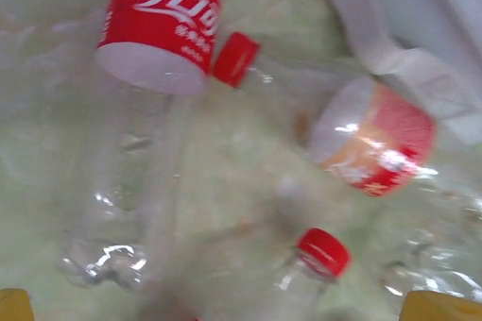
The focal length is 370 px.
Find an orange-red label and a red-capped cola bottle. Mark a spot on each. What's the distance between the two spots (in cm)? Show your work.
Orange-red label: at (372, 137), depth ≈ 20.1 cm
Red-capped cola bottle: at (305, 283), depth ≈ 24.4 cm
Gap in the image plane ≈ 9.6 cm
Depth gap = 24.4 - 20.1 = 4.3 cm
Total distance = √(gap in the image plane² + depth gap²) = √(9.6² + 4.3²) = 10.5 cm
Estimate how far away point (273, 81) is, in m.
0.219
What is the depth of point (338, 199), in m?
0.256
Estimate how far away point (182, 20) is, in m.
0.183
